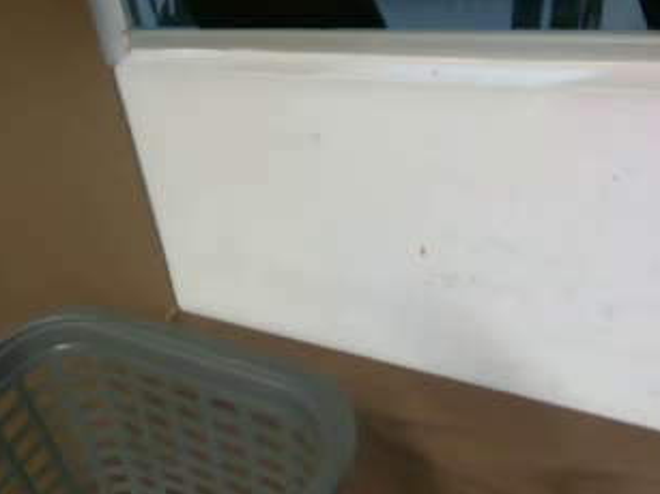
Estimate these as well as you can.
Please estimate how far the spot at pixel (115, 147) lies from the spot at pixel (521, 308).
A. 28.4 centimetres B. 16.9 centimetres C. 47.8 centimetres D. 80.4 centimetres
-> C
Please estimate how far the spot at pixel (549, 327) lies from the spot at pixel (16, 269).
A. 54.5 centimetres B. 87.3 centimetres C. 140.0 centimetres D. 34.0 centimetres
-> A
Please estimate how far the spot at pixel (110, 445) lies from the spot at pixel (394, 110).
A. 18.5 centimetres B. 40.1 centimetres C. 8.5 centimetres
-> B
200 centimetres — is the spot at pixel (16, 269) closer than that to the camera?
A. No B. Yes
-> B
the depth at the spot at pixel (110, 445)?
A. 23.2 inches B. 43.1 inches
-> A
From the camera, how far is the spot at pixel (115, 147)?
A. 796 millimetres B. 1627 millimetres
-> A
